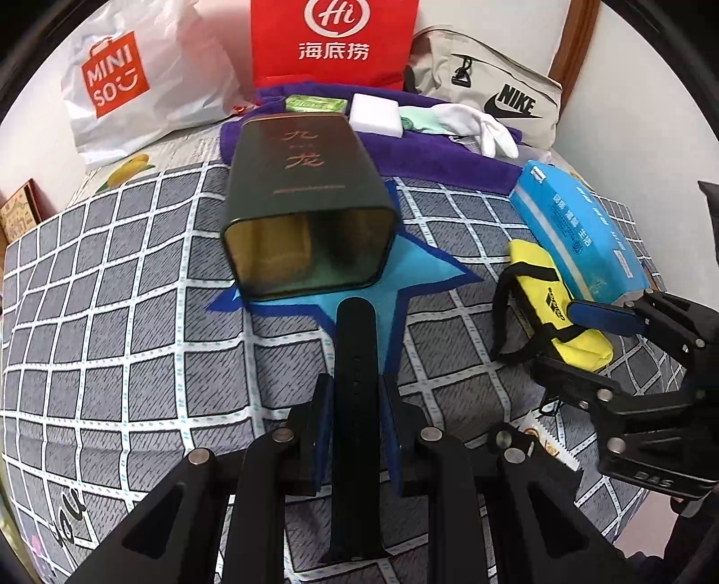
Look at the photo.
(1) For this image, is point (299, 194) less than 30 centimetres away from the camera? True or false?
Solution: True
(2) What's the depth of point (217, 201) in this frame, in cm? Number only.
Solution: 17.5
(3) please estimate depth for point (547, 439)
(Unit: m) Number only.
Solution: 0.124
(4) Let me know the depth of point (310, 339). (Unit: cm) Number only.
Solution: 14.2
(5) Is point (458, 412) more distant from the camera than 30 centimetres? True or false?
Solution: False
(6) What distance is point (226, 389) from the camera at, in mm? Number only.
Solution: 118
